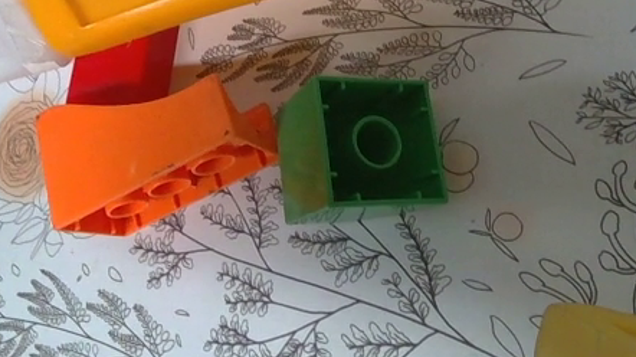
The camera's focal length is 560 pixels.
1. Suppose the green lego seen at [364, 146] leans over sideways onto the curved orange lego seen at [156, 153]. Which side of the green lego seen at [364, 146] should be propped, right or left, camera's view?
left
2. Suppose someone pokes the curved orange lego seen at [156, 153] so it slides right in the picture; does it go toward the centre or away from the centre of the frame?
toward the centre
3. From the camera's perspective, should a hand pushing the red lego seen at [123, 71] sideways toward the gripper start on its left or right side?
left
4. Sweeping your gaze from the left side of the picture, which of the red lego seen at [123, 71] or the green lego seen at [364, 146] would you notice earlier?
the red lego
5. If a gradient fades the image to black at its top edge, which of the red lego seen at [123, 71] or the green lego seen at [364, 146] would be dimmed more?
the red lego
